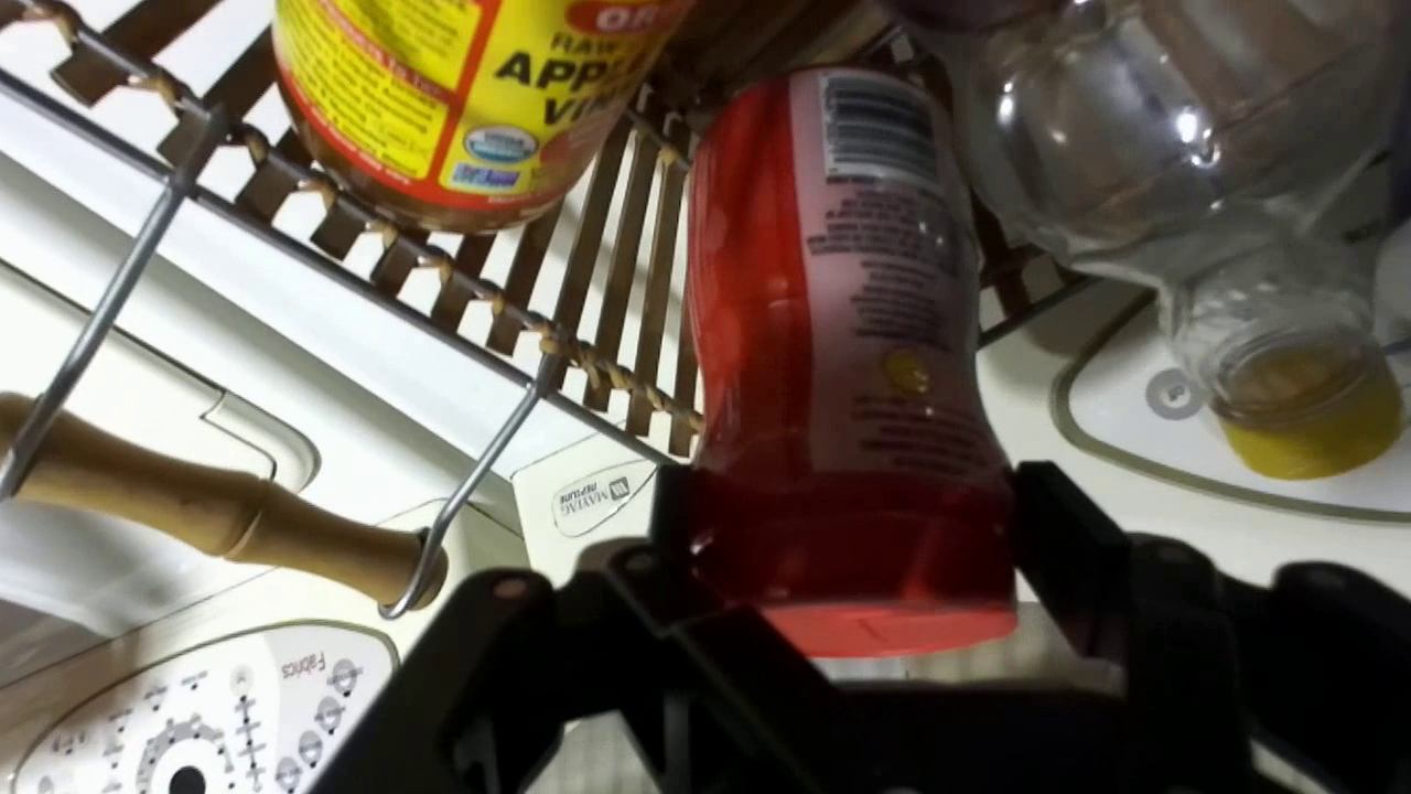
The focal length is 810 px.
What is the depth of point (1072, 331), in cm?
30.4
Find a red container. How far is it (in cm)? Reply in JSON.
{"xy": [838, 332], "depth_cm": 15.2}
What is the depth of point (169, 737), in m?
0.497
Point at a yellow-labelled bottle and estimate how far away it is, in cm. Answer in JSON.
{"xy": [475, 99], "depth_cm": 13.8}
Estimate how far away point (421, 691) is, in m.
0.092
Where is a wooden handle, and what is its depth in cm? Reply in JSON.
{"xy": [236, 515], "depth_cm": 19.0}
